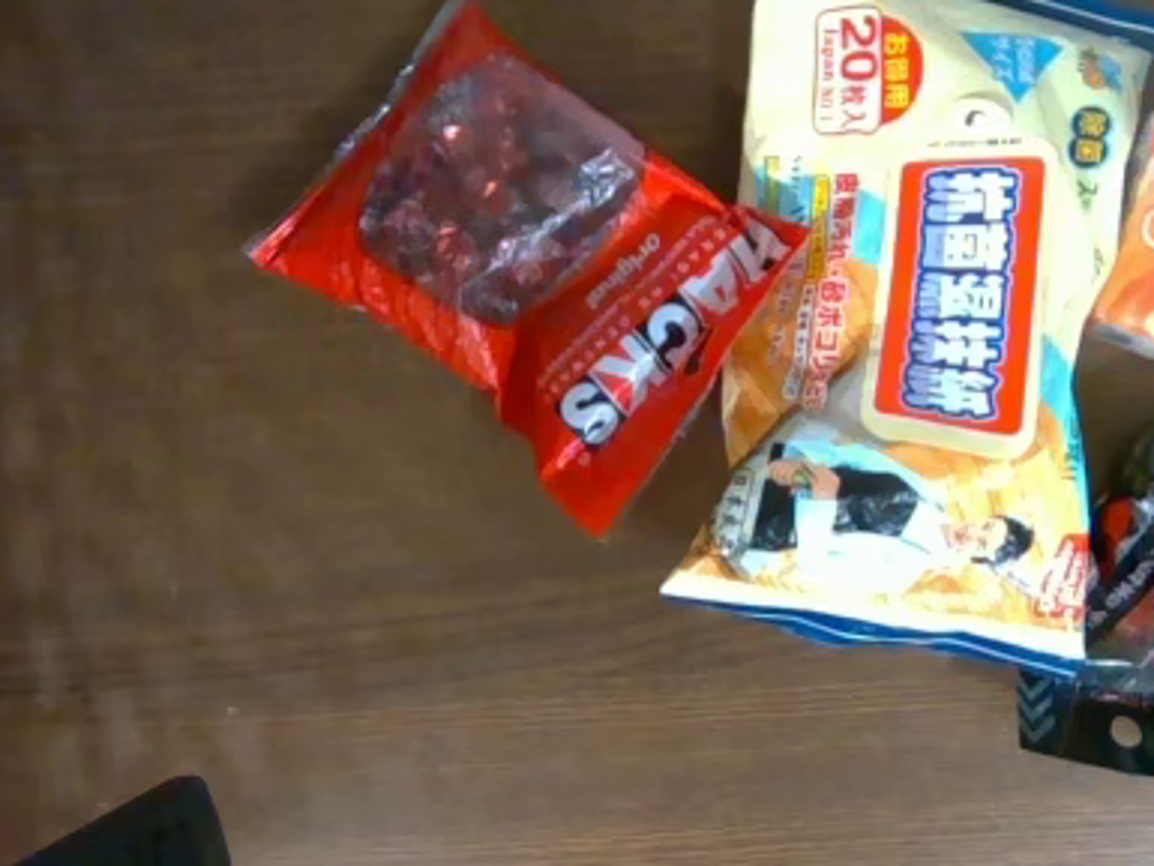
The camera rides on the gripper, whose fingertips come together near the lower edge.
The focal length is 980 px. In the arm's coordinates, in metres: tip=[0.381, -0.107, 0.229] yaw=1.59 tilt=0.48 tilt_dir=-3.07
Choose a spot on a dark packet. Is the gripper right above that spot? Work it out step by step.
Dark packet: pixel (1137, 717)
Spot straight below the gripper: (721, 611)
Gap right in the picture ≈ 0.137 m
Gap up in the picture ≈ -0.037 m
Picture right, in the arm's axes = (cos(yaw), sin(yaw)) = (cos(1.59), sin(1.59)) = (-0.019, 1.000)
Picture up, in the arm's axes = (-sin(yaw), cos(yaw)) = (-1.000, -0.019)
Move = gap right × picture right + gap up × picture up = 0.137 × (-0.019, 1.000) + (-0.037) × (-1.000, -0.019) = (0.034, 0.138) m
Target = tip + move = (0.381, -0.107) + (0.034, 0.138) = (0.415, 0.031) m
Length of the move = √(0.034² + 0.138²) = 0.142 m
Lined up (within 0.02 m)? 0.142 ≥ 0.02, so no
